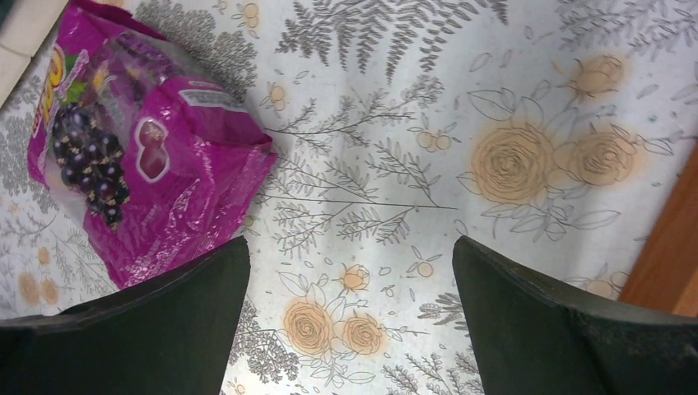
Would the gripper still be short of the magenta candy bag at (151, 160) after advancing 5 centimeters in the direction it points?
Yes.
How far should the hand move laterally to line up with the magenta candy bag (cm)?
Left 11.7 centimeters.
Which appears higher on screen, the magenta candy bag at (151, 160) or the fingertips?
The magenta candy bag at (151, 160).
